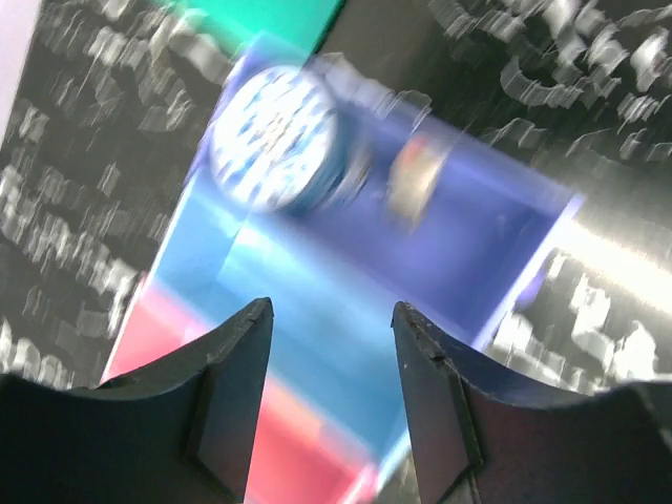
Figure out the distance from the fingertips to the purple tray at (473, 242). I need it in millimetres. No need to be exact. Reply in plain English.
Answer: Approximately 118 mm.
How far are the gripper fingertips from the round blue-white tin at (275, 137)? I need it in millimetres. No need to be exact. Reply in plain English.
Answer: Approximately 91 mm.
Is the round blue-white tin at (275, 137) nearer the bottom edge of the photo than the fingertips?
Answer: No.
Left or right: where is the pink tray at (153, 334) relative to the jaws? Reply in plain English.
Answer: That's left.
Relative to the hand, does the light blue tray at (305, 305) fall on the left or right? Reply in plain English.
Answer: For the light blue tray at (305, 305), it's left.
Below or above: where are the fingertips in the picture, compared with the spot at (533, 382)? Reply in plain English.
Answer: The fingertips appear above the spot at (533, 382) in the picture.
